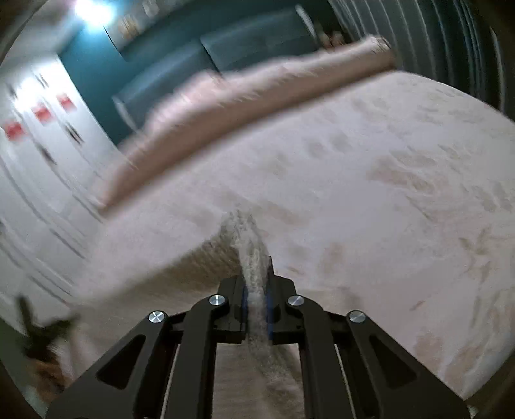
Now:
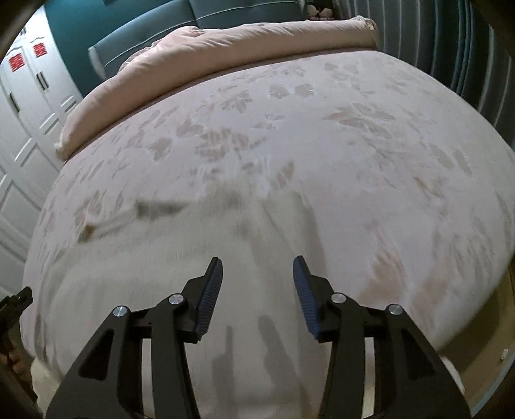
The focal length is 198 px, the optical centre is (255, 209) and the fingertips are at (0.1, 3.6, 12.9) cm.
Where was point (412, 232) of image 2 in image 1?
[454, 304]
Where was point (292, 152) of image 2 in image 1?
[341, 228]
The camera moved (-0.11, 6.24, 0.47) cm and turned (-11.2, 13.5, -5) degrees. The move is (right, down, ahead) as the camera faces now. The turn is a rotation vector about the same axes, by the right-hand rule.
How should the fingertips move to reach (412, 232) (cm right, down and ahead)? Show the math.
Match in image 1: (454, 304)
Lens distortion: too large to triangulate
Depth by eye ≈ 16.0 cm
Right of the camera ≈ 16.7 cm
Down from the camera ≈ 2.5 cm
From the fingertips = (right, down, depth) − fingertips = (16.7, 2.5, 16.0) − (0.1, 3.6, 12.9) = (16.6, -1.1, 3.1) cm
Between the fingers? no
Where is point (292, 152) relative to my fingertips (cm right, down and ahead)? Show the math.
Match in image 1: (341, 228)
Lens distortion: too large to triangulate
Depth by eye ≈ 25.7 cm
Right of the camera ≈ 5.0 cm
Down from the camera ≈ -7.7 cm
From the fingertips = (right, down, depth) − fingertips = (5.0, -7.7, 25.7) − (0.1, 3.6, 12.9) = (4.9, -11.3, 12.8) cm
Between the fingers? no
